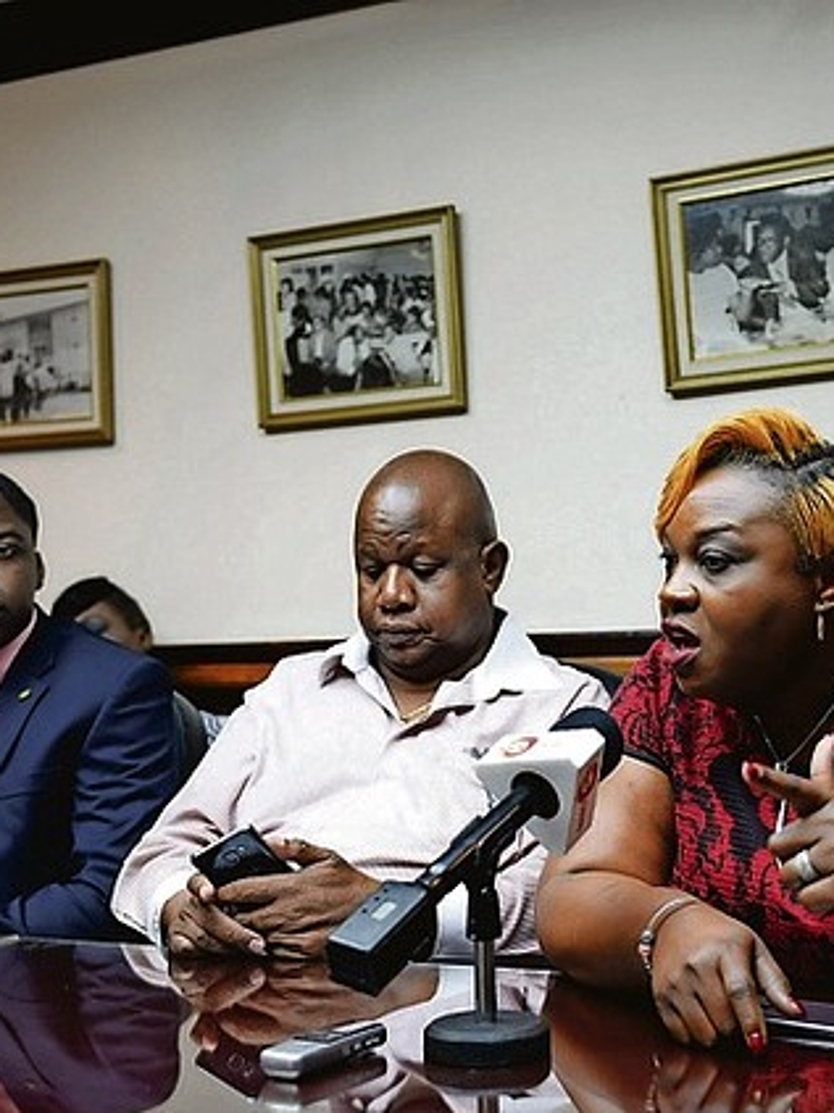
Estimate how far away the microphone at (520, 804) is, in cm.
128.0
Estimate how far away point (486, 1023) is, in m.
1.346
